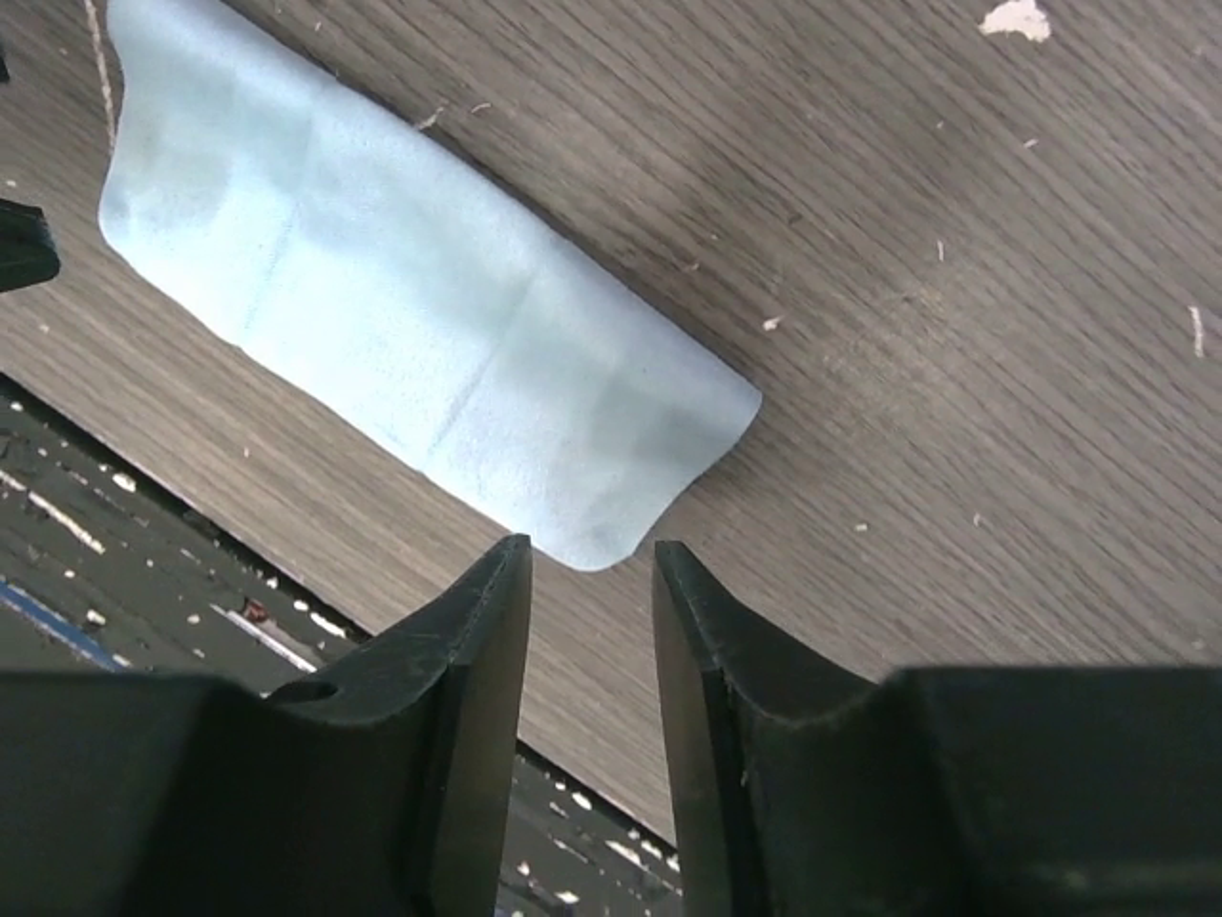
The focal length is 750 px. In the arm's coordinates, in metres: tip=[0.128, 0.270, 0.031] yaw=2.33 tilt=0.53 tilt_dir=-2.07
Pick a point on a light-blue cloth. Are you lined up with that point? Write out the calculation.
Light-blue cloth: at (302, 220)
Where the gripper would land: (607, 513)
Gap right in the image: about -0.063 m
Gap up in the image: about 0.063 m
Image right, in the arm's axes = (cos(yaw), sin(yaw)) = (cos(2.33), sin(2.33)) = (-0.688, 0.725)
Image up, in the arm's axes = (-sin(yaw), cos(yaw)) = (-0.725, -0.688)
Move = gap right * image right + gap up * image up = -0.063 * (-0.688, 0.725) + 0.063 * (-0.725, -0.688) = (-0.002, -0.089) m
Target = tip + move = (0.128, 0.270) + (-0.002, -0.089) = (0.126, 0.181) m
Length of the move = sqrt((-0.002)^2 + (-0.089)^2) = 0.089 m
Lined up (within 0.02 m)? 0.089 >= 0.02, so no
